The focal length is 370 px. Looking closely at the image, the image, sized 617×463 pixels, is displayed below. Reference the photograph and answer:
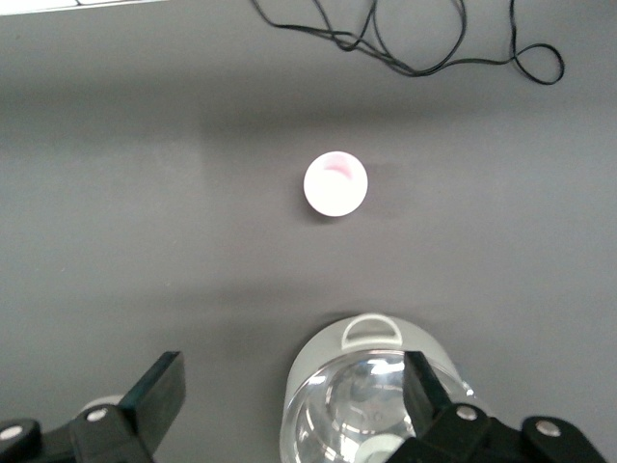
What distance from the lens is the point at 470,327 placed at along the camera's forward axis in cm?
55.2

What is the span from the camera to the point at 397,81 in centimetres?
51.8

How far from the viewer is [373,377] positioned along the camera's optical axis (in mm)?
541

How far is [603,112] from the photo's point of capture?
51.2 cm

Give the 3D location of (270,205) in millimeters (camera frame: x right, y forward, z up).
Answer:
(-59, 543, 39)

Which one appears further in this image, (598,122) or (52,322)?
(52,322)

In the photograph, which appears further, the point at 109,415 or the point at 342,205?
the point at 342,205

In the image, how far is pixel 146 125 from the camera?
53.7cm

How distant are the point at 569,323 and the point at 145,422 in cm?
61.3

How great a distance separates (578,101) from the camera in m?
0.512

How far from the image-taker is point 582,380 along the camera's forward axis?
554 mm

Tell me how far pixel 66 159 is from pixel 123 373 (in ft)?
1.107

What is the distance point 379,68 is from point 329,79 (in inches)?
2.81

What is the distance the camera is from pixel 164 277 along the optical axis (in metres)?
0.560

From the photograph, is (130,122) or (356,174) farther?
(130,122)

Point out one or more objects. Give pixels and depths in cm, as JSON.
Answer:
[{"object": "grey pot", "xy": [375, 406], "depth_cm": 54.9}]

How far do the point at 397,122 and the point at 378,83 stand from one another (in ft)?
0.196

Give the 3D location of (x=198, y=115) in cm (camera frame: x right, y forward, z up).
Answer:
(-16.2, 53.3, 16.9)
